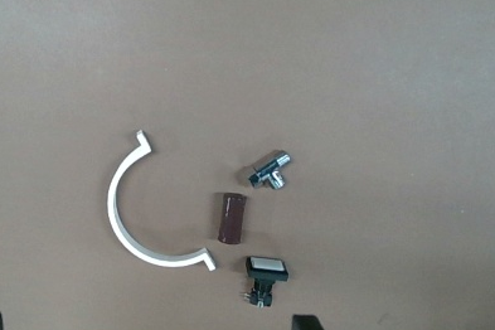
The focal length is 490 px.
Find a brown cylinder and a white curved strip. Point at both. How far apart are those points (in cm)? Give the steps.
Brown cylinder: at (233, 203), depth ≈ 60.9 cm
White curved strip: at (200, 256), depth ≈ 62.2 cm
Offset in the image plane ≈ 7.9 cm
Depth offset = 62.2 - 60.9 = 1.3 cm
Distance = √(offset in the image plane² + depth offset²) = √(7.9² + 1.3²) = 8.0 cm
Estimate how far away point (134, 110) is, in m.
0.62
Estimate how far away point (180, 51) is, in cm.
60.7
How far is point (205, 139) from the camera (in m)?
0.62
